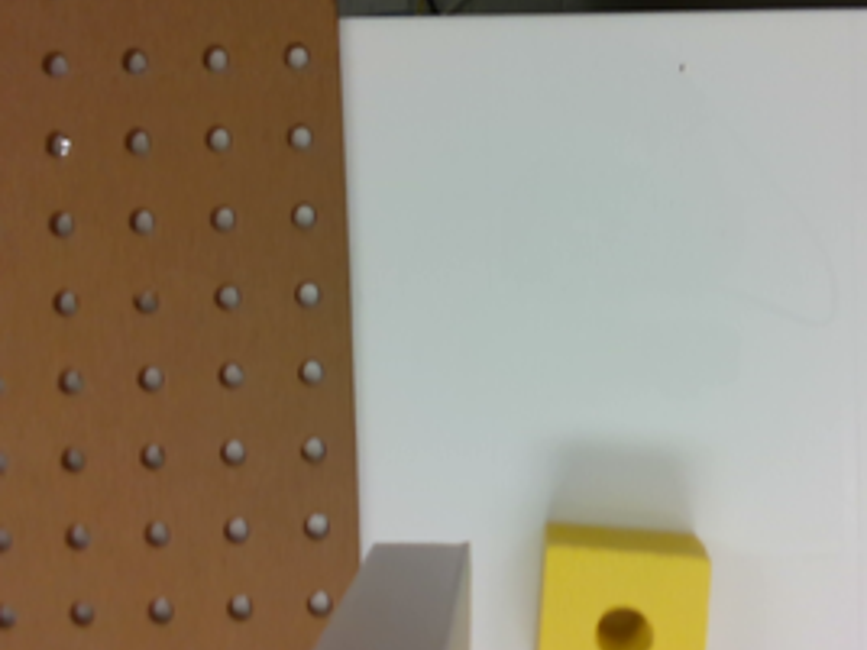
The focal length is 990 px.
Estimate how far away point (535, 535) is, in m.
0.318
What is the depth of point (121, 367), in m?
0.318
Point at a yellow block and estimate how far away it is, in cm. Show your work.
Pixel: (622, 612)
Opposite edges: (541, 613), (705, 623)
Size in pixels = sqrt((705 - 541)**2 + (623 - 613)**2) = 164 px
Real size ~ 4.8 cm
Depth = focal length * real size / size in pixels = 990 * 4.8 / 164 = 29.0 cm
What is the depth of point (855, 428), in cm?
31.7
